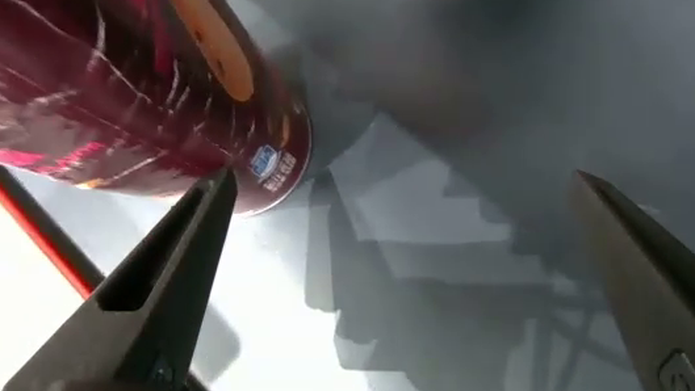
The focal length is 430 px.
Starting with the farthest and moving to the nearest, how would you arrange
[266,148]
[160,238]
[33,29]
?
[266,148] > [160,238] > [33,29]

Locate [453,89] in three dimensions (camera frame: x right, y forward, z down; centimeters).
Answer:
(5.3, 21.1, -5.3)

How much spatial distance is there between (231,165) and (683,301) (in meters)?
0.125

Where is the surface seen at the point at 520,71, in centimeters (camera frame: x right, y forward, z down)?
(8.8, 21.1, -6.3)

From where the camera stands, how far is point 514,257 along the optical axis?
19.4 centimetres

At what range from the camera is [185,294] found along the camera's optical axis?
9.3 centimetres

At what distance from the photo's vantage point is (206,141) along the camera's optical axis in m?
0.126

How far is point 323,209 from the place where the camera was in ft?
0.670

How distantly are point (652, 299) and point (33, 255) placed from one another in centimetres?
25.2

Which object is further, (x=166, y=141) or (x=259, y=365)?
(x=259, y=365)

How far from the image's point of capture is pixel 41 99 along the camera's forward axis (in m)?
0.083

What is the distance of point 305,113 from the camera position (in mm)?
202

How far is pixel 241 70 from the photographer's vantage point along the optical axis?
0.131 m

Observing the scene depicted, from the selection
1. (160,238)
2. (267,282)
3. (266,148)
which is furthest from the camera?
(267,282)

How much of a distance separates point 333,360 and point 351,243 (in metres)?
0.053

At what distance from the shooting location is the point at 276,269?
200 millimetres

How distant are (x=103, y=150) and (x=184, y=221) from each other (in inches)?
1.01

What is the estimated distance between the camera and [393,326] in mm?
192

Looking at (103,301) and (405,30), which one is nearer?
(103,301)

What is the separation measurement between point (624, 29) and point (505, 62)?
6.7 centimetres

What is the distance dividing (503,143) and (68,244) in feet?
0.709

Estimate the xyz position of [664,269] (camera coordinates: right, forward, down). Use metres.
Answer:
(0.065, 0.082, 0.015)

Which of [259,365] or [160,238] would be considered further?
[259,365]
